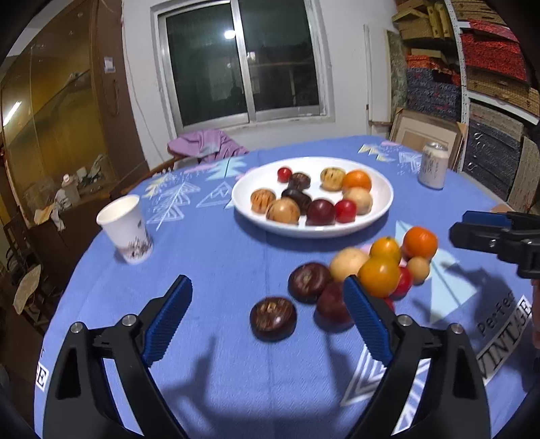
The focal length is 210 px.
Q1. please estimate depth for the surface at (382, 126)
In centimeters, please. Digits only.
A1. 133.1

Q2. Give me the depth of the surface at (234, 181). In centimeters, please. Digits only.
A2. 44.6

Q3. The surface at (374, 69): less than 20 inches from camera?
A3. No

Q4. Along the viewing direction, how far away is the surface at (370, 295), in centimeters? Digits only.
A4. 8.7

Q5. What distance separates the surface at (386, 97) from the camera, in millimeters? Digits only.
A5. 1189

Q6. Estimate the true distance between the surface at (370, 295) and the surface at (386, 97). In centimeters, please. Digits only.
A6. 172.9

